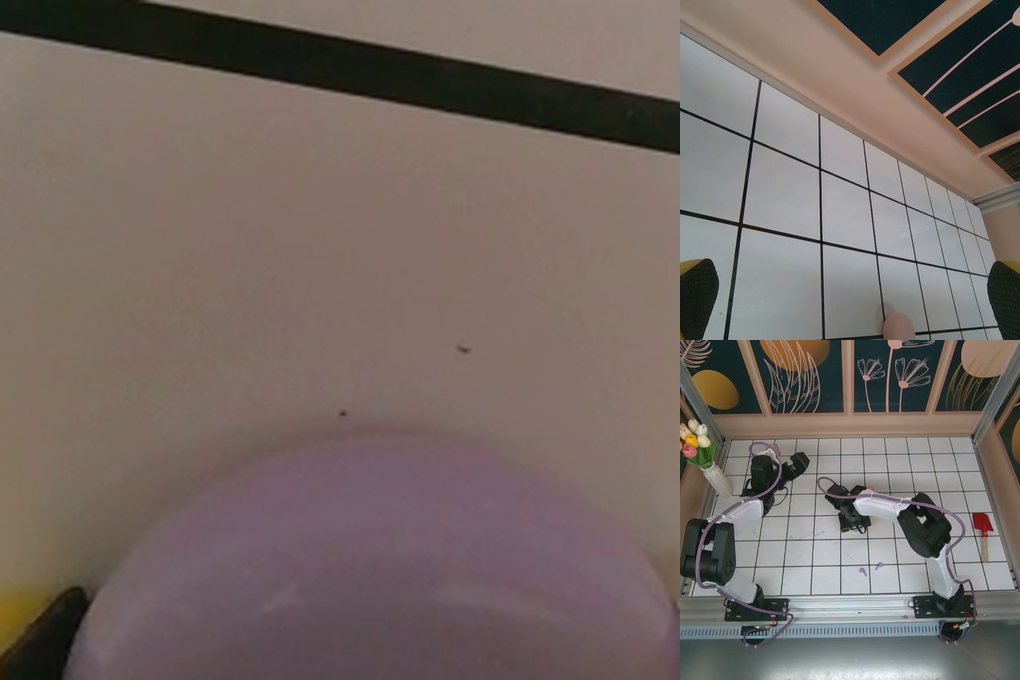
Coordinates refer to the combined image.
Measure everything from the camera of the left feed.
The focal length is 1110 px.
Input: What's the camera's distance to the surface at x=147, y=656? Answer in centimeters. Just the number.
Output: 7.9
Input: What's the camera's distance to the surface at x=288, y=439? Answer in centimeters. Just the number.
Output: 9.0
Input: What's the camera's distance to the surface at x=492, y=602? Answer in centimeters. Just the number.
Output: 7.7
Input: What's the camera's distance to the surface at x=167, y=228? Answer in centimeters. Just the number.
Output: 8.3
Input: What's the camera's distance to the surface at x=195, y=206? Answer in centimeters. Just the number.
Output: 8.3
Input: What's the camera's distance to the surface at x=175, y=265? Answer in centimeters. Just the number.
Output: 8.4
